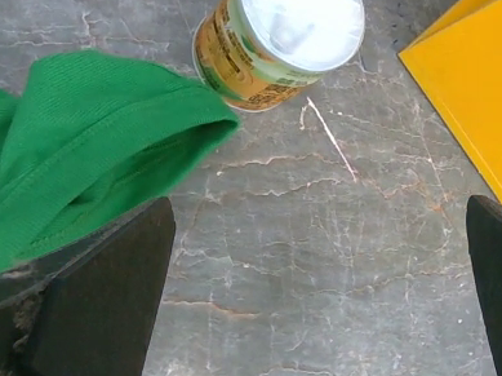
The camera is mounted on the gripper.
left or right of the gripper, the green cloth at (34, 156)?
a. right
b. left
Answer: b. left
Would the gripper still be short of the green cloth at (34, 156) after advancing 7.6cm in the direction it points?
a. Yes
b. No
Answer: b. No
